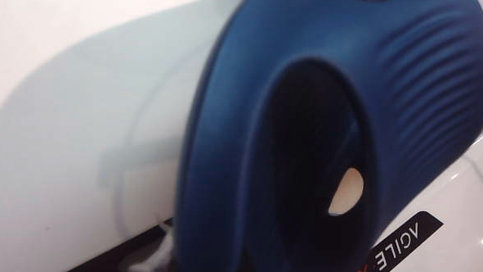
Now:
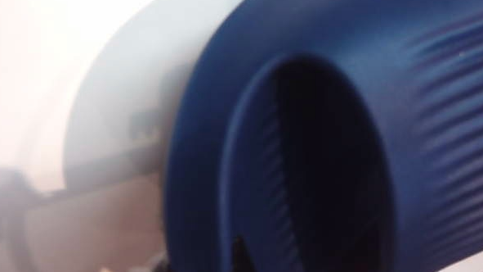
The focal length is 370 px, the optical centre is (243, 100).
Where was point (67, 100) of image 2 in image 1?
[27, 74]
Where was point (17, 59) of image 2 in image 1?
out of view
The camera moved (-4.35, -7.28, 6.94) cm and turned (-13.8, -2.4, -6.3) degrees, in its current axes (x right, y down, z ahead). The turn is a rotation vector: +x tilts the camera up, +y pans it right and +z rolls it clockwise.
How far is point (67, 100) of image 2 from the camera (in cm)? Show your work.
In image 1: (27, 74)
Lens distortion: small
Corrected for the turn = (27, 74) rotated by (13.8, 2.4, 6.3) degrees = (45, -41)
Shift in y = -41 - 100 = -141 px
Pixels from centre = -41 - 100 = -141 px
Depth = (focal length * move down - pixels from centre * move ahead) / shift = (370 * (-7.28) - (-141) * 6.94) / (-141) = (-2693.6 - (-978.54)) / (-141) = -1715.06 / (-141) = 12.2 cm
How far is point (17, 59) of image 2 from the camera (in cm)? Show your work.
In image 1: out of view, so can't triangulate
Depth by eye ≈ 11.3 cm
